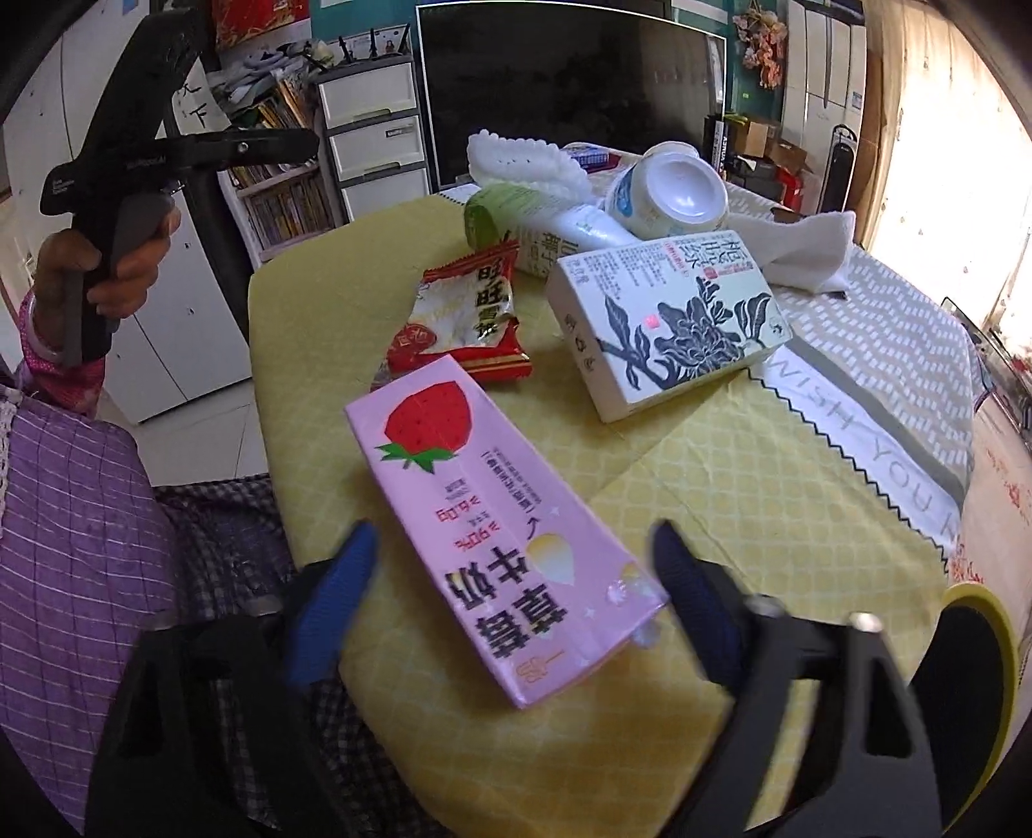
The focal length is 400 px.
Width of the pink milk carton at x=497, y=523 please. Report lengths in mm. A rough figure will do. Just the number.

50

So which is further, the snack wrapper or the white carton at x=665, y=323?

snack wrapper

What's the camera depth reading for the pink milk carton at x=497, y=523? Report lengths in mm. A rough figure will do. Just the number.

117

